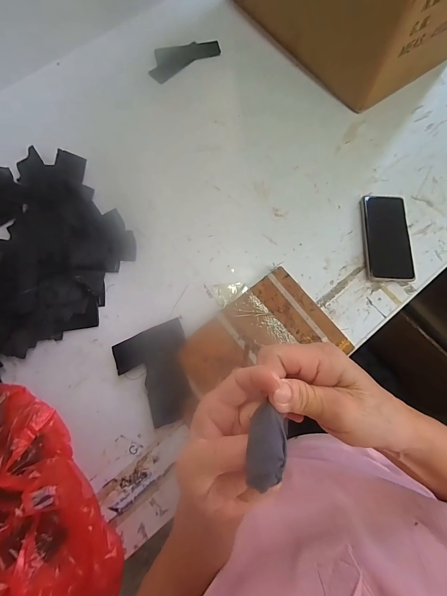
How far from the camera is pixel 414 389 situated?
0.85m

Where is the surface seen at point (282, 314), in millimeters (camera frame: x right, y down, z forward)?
(96, 27, 476)

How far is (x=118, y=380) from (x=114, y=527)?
196 millimetres

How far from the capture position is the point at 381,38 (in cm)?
49.3

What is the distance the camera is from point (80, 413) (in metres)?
0.45

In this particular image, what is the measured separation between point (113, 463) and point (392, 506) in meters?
0.36

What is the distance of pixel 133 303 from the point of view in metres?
0.50

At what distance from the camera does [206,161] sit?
57.3cm

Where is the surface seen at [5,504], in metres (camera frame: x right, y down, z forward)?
(-0.272, 0.258, 0.368)

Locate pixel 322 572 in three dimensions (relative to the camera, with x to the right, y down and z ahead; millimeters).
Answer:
(71, 197, 211)

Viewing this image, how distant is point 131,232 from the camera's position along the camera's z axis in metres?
0.52

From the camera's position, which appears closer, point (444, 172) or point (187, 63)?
point (444, 172)

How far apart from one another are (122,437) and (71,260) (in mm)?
290

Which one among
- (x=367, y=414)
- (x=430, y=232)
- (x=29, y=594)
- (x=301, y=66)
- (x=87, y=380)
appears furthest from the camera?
(x=301, y=66)

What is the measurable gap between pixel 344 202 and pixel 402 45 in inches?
10.51

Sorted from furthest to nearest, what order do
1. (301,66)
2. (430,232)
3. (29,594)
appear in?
1. (301,66)
2. (430,232)
3. (29,594)

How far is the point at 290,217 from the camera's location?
0.54 meters

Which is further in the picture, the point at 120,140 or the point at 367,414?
the point at 120,140

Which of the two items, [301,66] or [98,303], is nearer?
[98,303]

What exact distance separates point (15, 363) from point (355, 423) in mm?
505

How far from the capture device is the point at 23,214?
0.54m

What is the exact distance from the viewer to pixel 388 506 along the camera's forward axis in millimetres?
252

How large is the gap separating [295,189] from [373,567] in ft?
1.73
